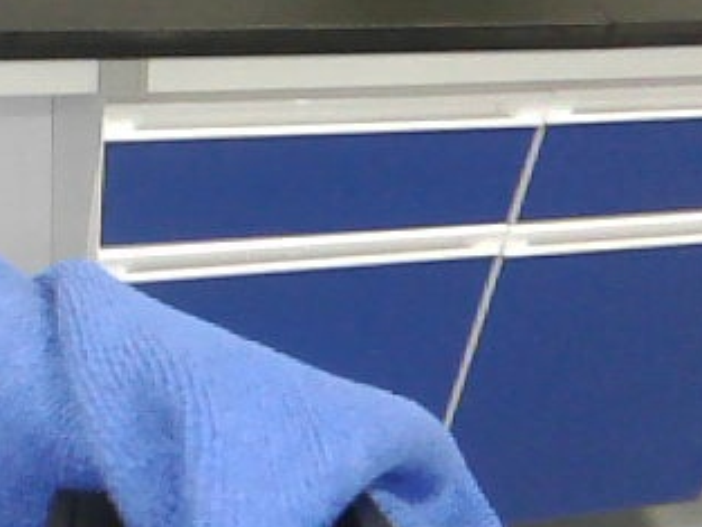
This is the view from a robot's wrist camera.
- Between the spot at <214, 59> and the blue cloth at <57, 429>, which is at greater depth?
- The spot at <214, 59>
